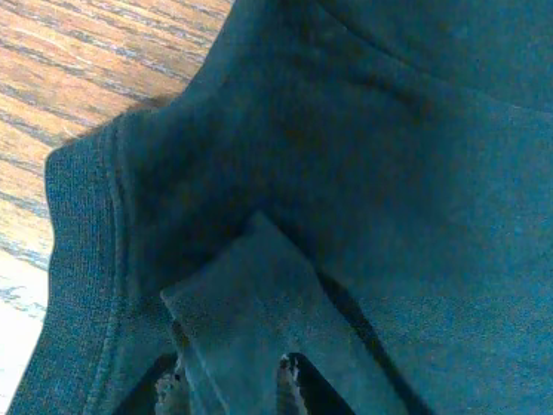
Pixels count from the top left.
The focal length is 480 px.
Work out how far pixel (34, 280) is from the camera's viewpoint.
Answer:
12.7 centimetres or so.
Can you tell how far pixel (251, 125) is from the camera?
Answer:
It's 13.4 centimetres away.
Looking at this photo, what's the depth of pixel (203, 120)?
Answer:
Roughly 13.1 centimetres.
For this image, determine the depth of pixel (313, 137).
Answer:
13.8 centimetres from the camera.
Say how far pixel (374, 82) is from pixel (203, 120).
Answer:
approx 5.0 centimetres
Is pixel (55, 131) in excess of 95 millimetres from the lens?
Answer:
yes
